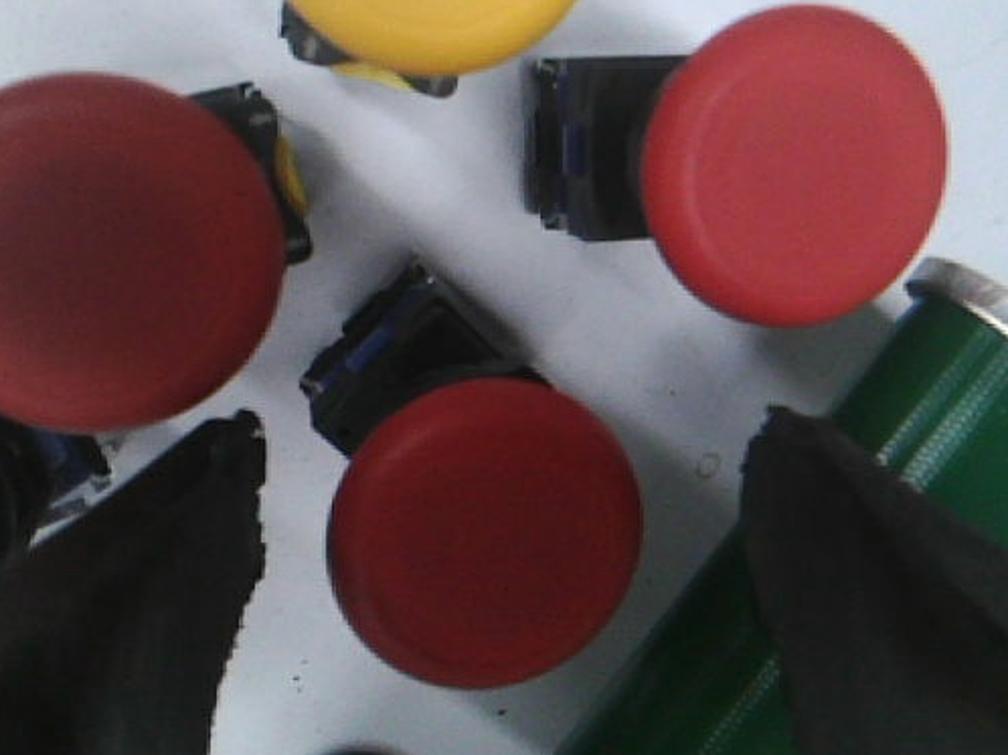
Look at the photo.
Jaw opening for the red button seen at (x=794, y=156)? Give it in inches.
My estimate is 1.5 in.
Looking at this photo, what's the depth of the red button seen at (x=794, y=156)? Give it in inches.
Estimated at 4.6 in.
